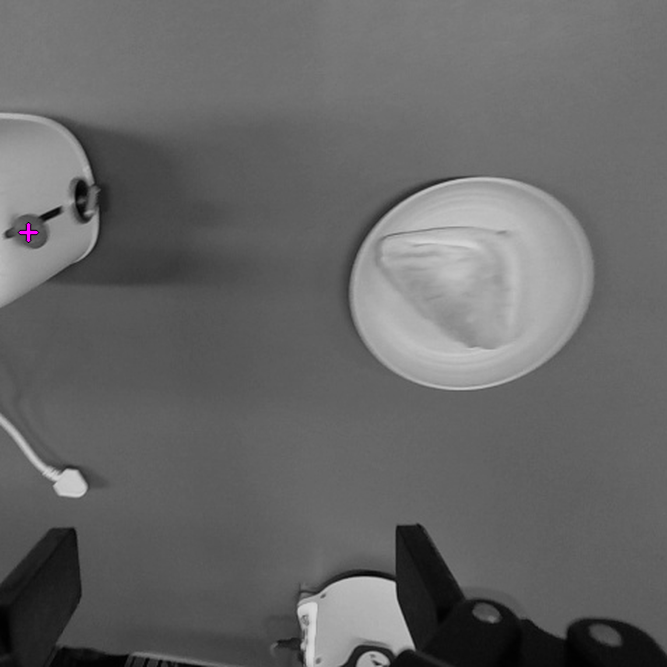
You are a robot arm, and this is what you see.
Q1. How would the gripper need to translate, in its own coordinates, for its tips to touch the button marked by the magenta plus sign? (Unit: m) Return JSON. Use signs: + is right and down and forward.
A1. {"right_m": -0.163, "down_m": -0.097, "forward_m": 0.229}

